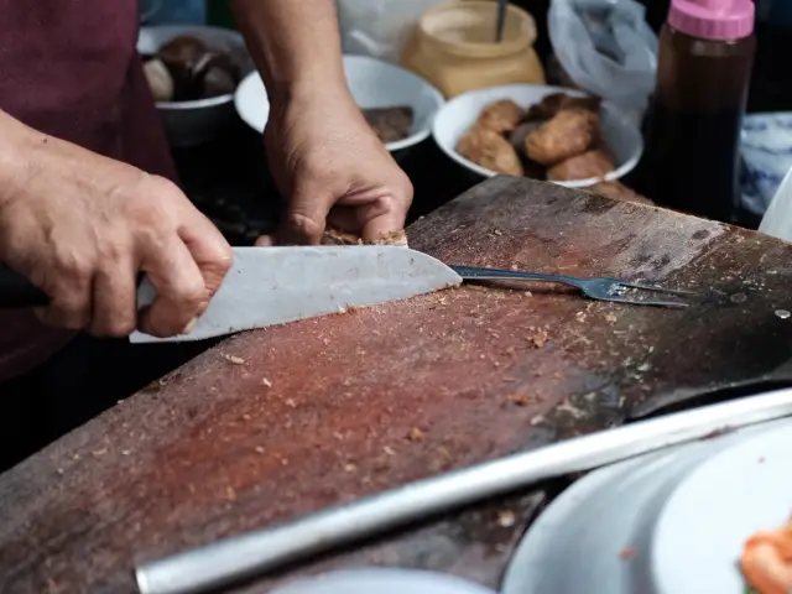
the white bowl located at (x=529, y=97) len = 159 millimeters.
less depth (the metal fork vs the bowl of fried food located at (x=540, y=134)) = The metal fork.
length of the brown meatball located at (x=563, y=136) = 58 millimeters.
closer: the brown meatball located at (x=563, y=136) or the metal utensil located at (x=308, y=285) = The metal utensil.
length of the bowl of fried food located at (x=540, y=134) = 156 millimeters.
